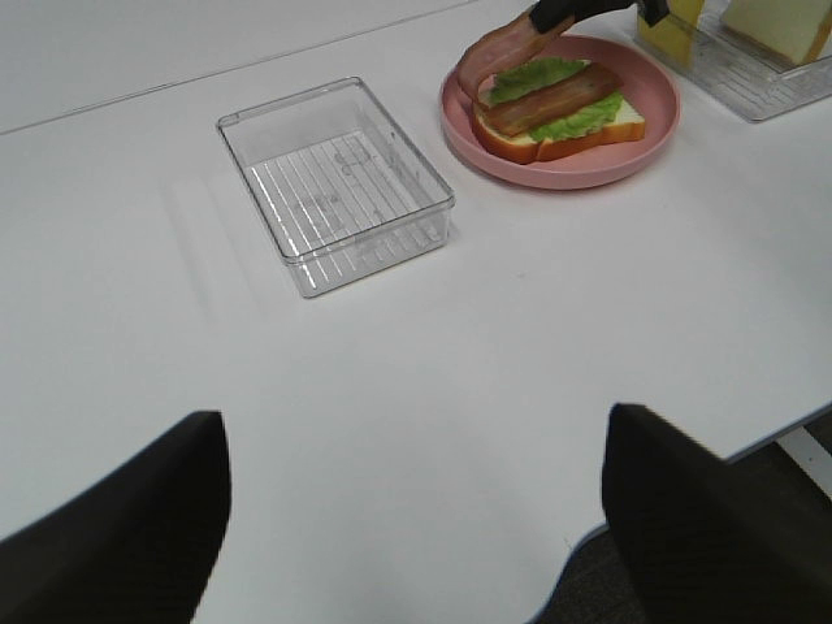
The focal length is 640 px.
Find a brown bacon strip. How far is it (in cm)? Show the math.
Pixel: (593, 83)
Edge pixels: (494, 127), (614, 73)
Size in pixels = √((614 - 494)² + (127 - 73)²) = 132 px
Real size ≈ 11.9 cm
Depth = focal length × real size / size in pixels = 640 × 11.9 / 132 = 57.7 cm
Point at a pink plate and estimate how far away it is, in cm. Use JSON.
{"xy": [648, 87], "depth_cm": 59.0}
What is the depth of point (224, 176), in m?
0.570
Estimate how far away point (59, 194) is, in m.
0.564
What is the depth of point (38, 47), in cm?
73.6
